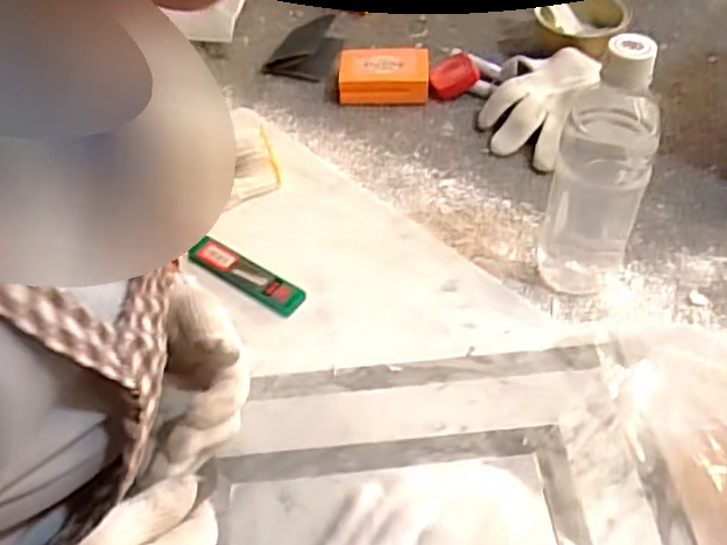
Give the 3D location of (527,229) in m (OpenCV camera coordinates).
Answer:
(0.144, -0.037, 0.633)

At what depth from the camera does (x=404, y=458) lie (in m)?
0.474

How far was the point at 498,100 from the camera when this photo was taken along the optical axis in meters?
0.717

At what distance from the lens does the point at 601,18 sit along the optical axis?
2.559 feet

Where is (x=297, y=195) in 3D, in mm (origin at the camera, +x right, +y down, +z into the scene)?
(-60, -71, 660)

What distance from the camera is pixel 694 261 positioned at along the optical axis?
1.976ft

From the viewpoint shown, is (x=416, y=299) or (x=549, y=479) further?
(x=416, y=299)

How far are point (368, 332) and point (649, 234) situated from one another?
0.266 meters

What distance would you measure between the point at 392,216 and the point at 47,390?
1.360ft

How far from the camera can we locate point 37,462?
0.283 metres

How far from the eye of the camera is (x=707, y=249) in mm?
610

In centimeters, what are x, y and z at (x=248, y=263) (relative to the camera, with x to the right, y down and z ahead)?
(-9.5, -0.7, 59.7)

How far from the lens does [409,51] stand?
0.756 meters

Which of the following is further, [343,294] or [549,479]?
[343,294]

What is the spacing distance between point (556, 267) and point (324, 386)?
22.3 centimetres

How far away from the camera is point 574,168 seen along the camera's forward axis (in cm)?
50.8

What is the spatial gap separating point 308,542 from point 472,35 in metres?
0.623

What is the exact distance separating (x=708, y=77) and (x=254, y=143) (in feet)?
1.594

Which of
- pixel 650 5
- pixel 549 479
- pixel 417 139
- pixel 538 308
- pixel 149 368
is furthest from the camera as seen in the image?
pixel 650 5

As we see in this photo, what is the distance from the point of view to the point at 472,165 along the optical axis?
2.269 ft

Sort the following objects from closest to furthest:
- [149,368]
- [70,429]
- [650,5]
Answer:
[70,429] < [149,368] < [650,5]

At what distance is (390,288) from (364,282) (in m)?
0.023

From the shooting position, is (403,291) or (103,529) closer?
(103,529)
